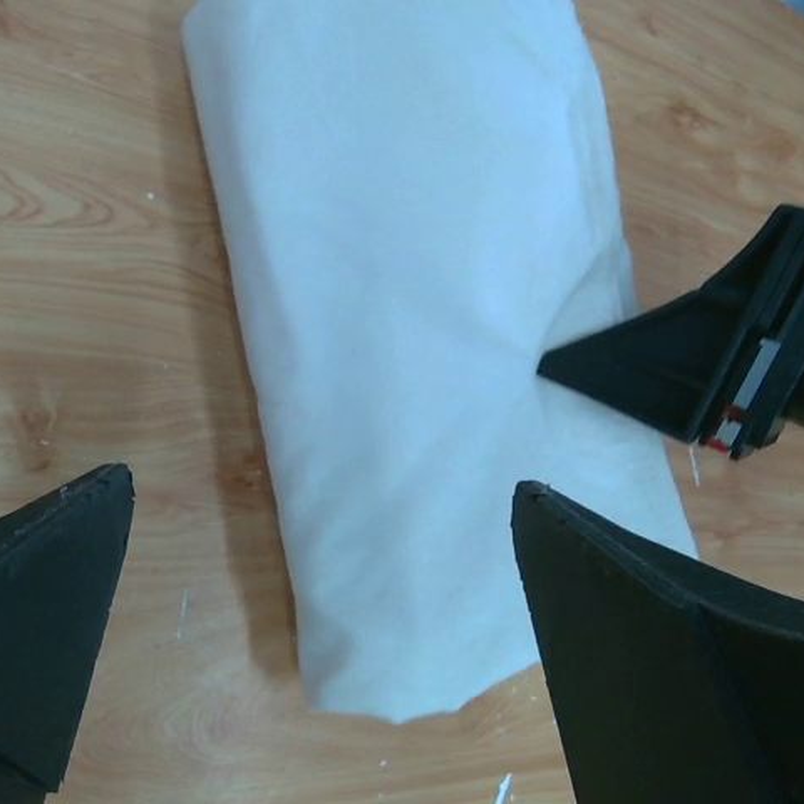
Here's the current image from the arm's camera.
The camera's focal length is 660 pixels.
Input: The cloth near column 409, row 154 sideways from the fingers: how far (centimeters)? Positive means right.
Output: 3.6
